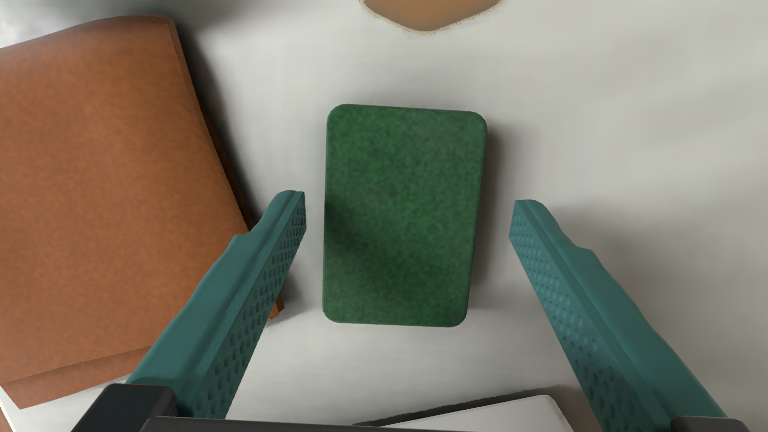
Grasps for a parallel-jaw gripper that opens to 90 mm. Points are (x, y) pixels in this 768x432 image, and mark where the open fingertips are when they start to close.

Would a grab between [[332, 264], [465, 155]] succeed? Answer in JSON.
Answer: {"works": false, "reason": "too_narrow"}

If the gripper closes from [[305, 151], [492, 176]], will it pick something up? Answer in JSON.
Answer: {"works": true}

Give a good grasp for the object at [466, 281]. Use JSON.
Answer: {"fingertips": [[305, 205], [488, 214]]}

